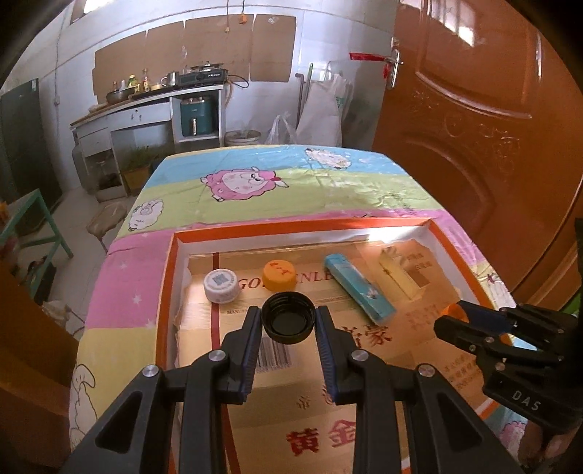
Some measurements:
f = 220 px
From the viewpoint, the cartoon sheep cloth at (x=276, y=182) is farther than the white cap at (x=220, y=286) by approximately 159 millimeters.
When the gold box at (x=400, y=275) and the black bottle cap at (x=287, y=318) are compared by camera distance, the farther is the gold box.
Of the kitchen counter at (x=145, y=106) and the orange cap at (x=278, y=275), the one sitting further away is the kitchen counter.
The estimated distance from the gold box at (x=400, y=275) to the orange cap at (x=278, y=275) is 118 millimeters.
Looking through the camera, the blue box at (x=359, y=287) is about 182 millimeters away.
